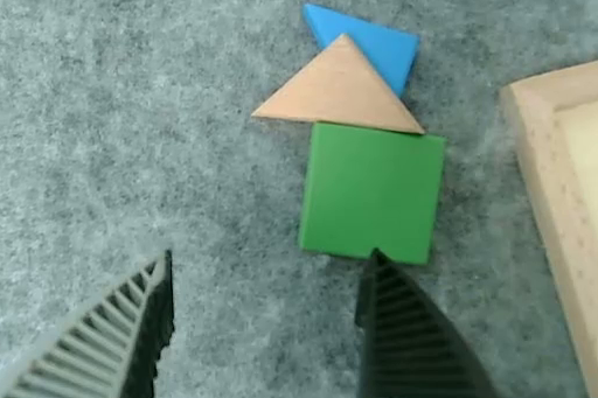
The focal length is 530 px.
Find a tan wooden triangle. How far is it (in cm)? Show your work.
Pixel: (340, 86)
Opposite edges: (338, 123), (347, 35)
Size in pixels = √((347 − 338)² + (123 − 35)²) = 88 px
True size ≈ 2.2 cm
Distance from the camera = focal length × true size ÷ size in pixels = 530 × 2.2 ÷ 88 = 13.2 cm
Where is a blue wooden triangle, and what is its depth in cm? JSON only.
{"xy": [373, 39], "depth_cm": 13.7}
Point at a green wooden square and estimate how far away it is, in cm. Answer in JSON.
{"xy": [373, 191], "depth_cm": 12.9}
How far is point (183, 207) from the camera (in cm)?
14.5
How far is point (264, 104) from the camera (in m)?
0.138
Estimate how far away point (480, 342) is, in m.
0.136
